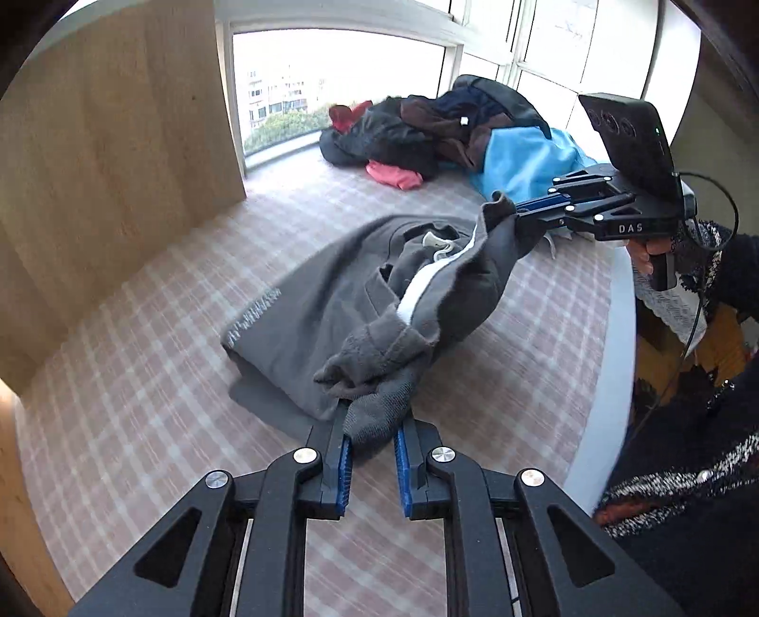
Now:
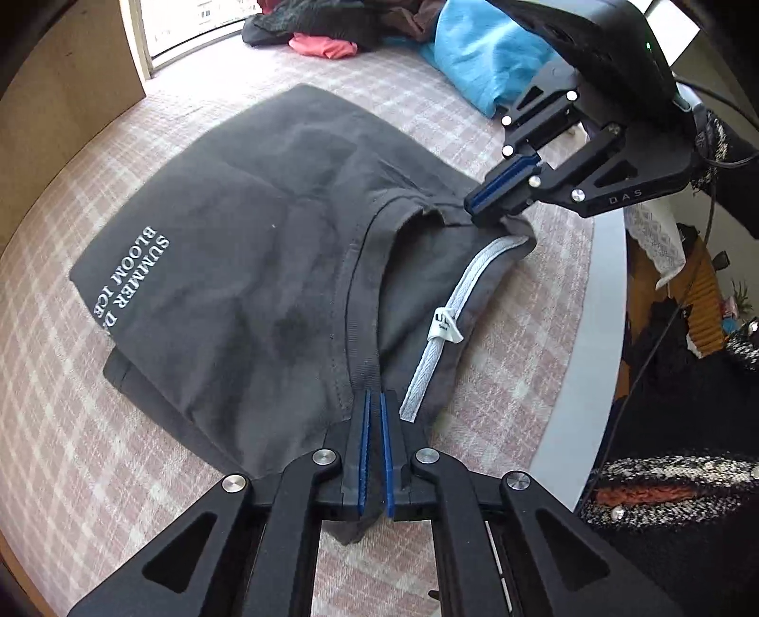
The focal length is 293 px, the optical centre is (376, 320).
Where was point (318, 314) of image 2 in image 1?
[427, 393]
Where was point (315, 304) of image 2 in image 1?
[425, 387]
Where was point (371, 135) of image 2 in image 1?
hidden
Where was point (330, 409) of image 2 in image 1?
hidden
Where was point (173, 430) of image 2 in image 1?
hidden
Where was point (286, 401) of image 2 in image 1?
hidden
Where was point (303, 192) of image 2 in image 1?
hidden
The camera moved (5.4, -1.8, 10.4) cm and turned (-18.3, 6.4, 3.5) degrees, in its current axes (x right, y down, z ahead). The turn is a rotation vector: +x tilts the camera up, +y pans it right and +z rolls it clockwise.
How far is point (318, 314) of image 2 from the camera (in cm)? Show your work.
Match in image 1: (427, 393)
Lens distortion: small
With the camera's turn undone = (427, 393) rotated by (18.3, -6.4, -3.5) degrees = (394, 295)
Parallax in x = 394 - 318 = 76 px
Pixels from centre = 394 - 376 = 18 px
Depth = (focal length * move right - pixels from centre * move ahead) / parallax = (293 * 5.4 - 18 * 10.4) / 76 = (1582.2 - 187.2) / 76 = 1395 / 76 = 18.4 cm
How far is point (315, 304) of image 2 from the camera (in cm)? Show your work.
Match in image 1: (425, 387)
Lens distortion: small
With the camera's turn undone = (425, 387) rotated by (18.3, -6.4, -3.5) degrees = (392, 290)
Parallax in x = 392 - 315 = 77 px
Pixels from centre = 392 - 376 = 16 px
Depth = (focal length * move right - pixels from centre * move ahead) / parallax = (293 * 5.4 - 16 * 10.4) / 77 = (1582.2 - 166.4) / 77 = 1415.8 / 77 = 18.4 cm
